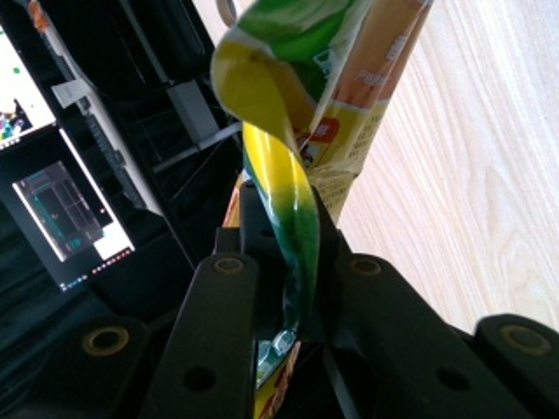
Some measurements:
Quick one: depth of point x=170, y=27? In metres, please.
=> Approximately 1.258 metres.
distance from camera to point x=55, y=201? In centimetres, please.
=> Approximately 157.9 centimetres.
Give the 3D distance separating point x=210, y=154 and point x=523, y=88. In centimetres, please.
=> Approximately 188.7 centimetres.
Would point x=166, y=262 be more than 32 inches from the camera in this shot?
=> Yes.
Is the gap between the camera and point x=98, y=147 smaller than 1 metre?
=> No.
